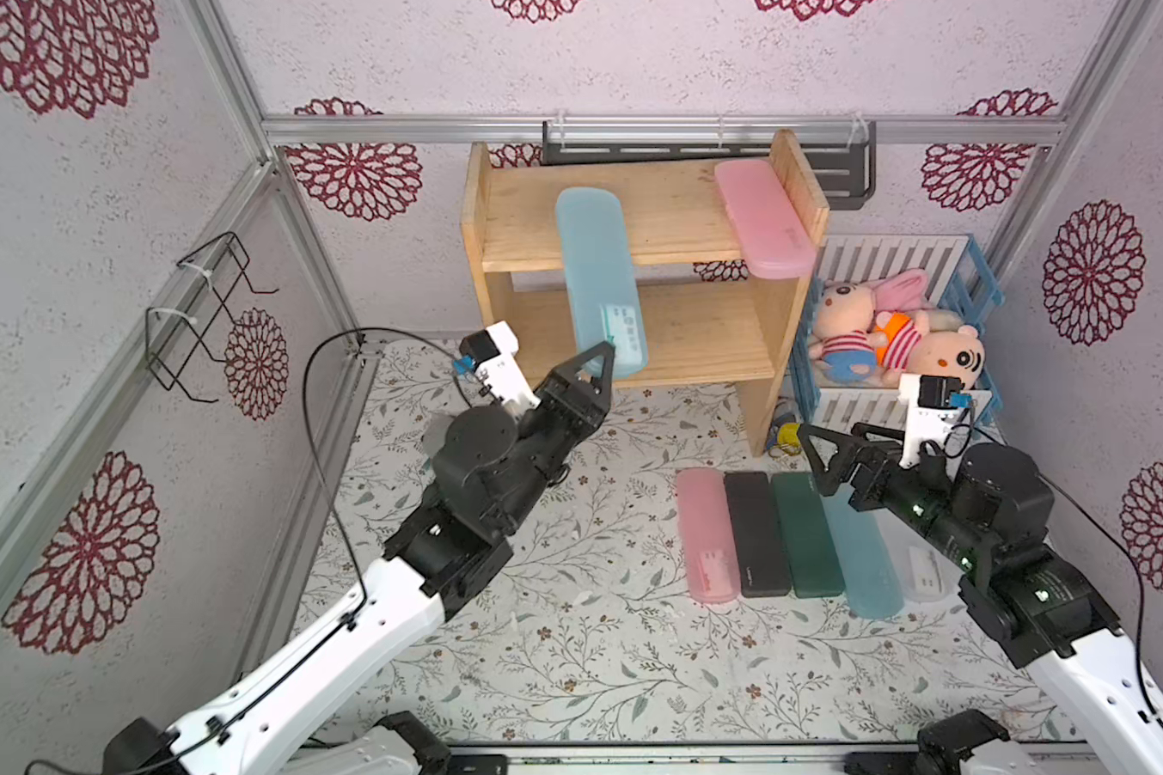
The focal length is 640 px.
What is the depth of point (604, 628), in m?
0.88
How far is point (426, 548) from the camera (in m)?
0.52
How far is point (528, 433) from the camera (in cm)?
58.2
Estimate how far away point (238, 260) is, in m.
0.87
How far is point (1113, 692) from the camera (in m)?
0.46
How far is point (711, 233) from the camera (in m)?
0.74
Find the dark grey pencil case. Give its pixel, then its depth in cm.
(763, 562), 93.2 cm
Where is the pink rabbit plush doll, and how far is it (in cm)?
(847, 314), 107.0 cm
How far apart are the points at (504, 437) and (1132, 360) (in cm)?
87.0
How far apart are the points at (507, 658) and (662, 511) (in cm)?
30.9
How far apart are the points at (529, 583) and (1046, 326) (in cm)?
91.3
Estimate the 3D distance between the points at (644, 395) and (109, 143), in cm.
79.6
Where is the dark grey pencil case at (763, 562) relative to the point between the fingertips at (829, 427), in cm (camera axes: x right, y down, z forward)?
-2.5, 20.8, 22.5
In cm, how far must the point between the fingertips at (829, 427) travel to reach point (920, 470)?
11.8
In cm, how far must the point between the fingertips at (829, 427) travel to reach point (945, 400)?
13.9
